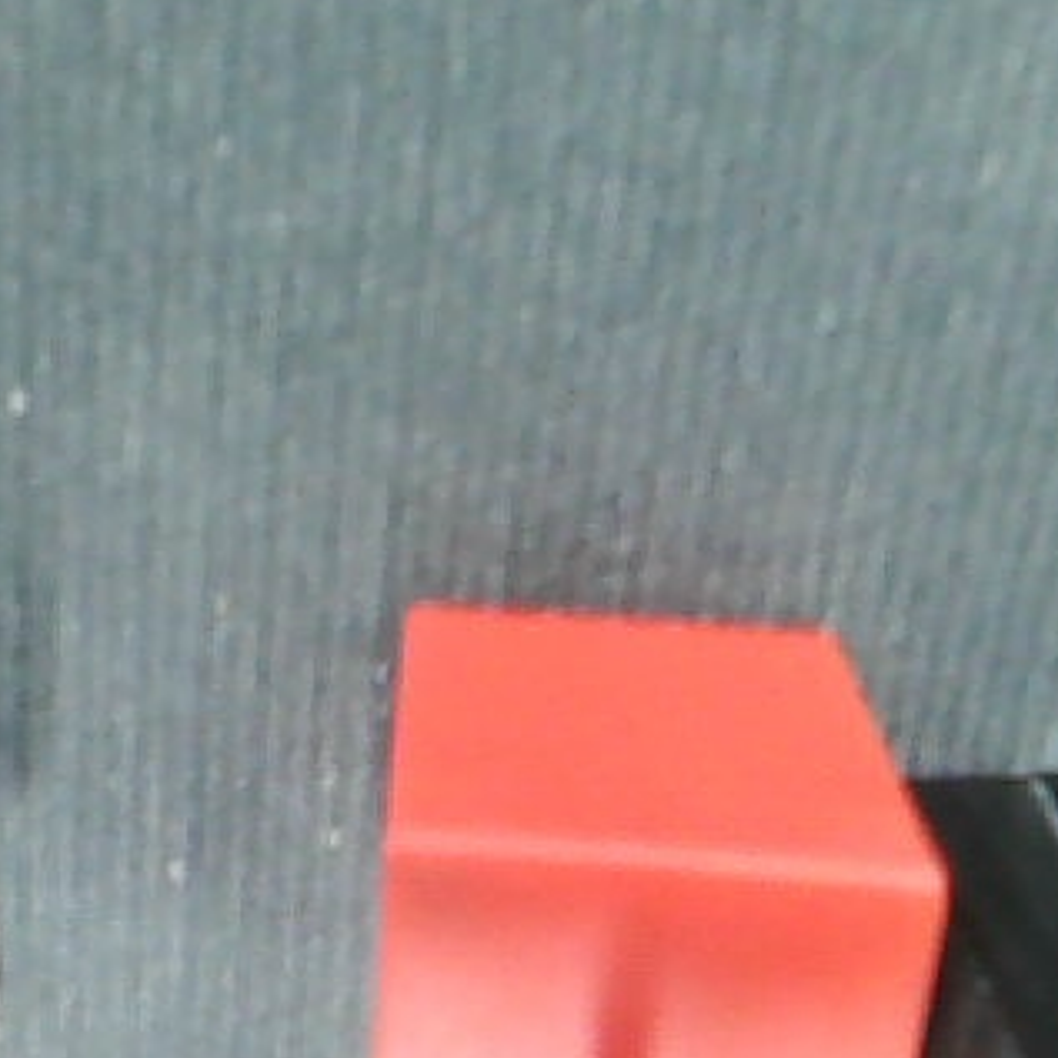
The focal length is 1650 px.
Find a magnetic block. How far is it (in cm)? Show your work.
Position in the image: (669, 889)
Opposite edges: (383, 942), (933, 980)
Size in the image = √((933 - 383)² + (980 - 942)²) = 551 px
Actual size ≈ 3.2 cm
Distance from the camera = focal length · actual size / size in the image = 1650 · 3.2 / 551 = 9.6 cm
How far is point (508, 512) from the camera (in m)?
0.12
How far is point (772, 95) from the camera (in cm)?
11.3
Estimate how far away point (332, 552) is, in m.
0.12
